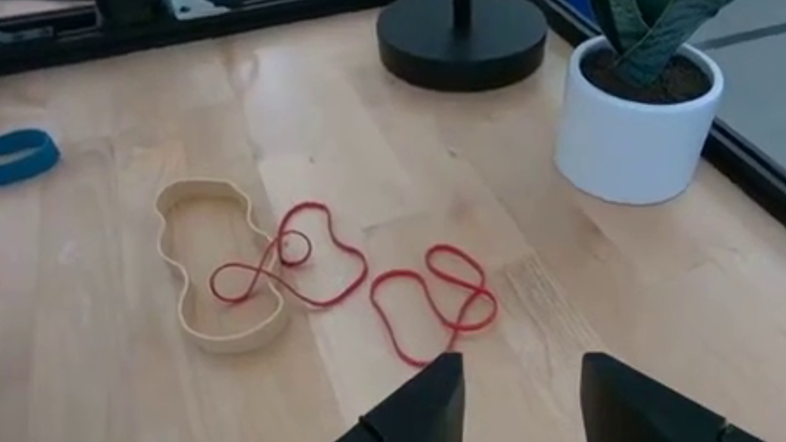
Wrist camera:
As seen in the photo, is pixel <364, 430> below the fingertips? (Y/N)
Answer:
Y
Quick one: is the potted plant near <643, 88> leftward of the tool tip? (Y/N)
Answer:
N
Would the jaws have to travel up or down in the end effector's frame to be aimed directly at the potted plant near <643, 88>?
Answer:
up
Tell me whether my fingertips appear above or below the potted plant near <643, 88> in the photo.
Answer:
below
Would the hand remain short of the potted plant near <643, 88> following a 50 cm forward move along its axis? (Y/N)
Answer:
N
